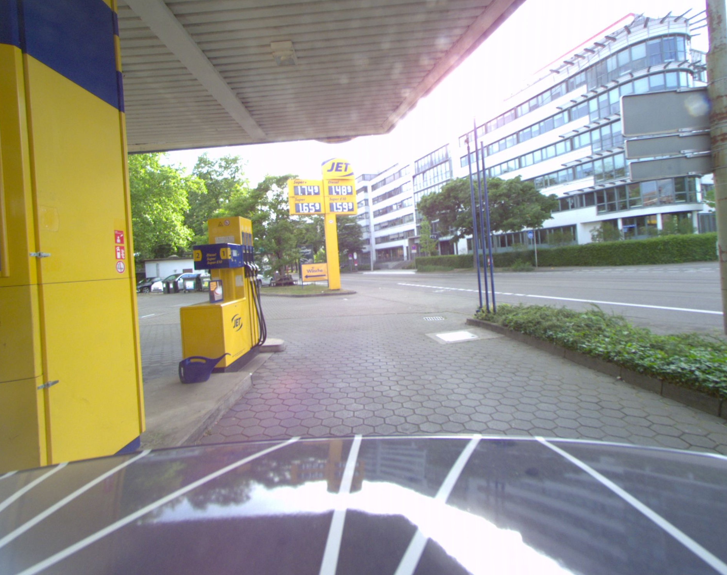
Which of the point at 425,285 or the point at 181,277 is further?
the point at 181,277

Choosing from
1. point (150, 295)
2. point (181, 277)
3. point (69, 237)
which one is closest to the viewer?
point (69, 237)

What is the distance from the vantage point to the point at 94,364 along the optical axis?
241 cm

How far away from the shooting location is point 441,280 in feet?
89.9

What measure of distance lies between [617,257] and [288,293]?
24.1 metres

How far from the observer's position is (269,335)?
9.15 m

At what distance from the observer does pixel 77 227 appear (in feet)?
7.48

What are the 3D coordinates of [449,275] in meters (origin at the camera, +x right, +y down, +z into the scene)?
(7.89, -1.20, 32.36)

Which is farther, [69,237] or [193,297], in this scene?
[193,297]

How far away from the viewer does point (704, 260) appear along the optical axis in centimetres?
2385

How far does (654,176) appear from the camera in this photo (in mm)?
6190

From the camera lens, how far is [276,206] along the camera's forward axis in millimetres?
26089

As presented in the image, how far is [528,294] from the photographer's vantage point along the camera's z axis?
50.3 feet

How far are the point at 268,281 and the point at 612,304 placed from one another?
2536 centimetres

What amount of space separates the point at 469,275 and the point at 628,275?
37.3ft

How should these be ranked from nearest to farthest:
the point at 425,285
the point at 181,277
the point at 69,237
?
the point at 69,237 → the point at 425,285 → the point at 181,277

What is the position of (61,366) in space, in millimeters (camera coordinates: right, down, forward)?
(-1819, 470, 2152)

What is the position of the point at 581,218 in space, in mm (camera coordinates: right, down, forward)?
(22827, -7317, 36707)

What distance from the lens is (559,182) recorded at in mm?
38413

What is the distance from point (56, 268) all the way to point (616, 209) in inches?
1769

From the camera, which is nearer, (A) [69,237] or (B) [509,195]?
(A) [69,237]

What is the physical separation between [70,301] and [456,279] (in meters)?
25.8

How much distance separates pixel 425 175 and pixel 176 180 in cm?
4048
